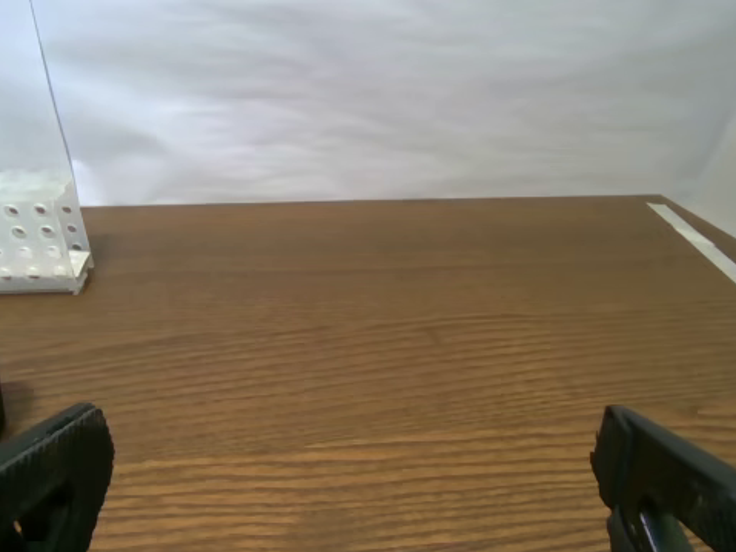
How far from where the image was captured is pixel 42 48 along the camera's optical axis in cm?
49.3

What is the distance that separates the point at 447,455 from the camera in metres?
0.308

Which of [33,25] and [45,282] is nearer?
[45,282]

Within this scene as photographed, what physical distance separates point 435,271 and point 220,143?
290 millimetres

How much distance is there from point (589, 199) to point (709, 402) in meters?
0.394

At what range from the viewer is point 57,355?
359 millimetres

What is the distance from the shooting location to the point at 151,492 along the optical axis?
271 millimetres

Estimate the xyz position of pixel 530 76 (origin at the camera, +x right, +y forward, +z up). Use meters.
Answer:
(0.194, 0.605, 0.238)

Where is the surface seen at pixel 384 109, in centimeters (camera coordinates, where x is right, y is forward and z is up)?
(1.9, 59.2, 19.5)

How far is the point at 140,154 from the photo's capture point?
22.25 inches

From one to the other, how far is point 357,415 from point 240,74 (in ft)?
1.305

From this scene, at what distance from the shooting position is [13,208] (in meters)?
0.379

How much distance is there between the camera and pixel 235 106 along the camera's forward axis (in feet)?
1.831

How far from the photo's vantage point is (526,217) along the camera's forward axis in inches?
24.84

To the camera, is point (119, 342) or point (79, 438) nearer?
point (79, 438)

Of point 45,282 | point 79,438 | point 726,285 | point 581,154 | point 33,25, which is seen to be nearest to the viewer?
point 79,438

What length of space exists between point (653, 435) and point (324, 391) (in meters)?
0.284

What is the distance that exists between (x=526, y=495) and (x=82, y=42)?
0.565 m

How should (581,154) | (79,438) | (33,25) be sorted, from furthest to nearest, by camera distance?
(581,154)
(33,25)
(79,438)

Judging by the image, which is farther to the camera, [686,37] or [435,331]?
[686,37]

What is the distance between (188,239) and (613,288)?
436mm

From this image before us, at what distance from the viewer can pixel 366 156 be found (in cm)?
61.7

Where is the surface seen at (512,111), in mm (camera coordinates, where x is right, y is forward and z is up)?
(177, 623, 202)
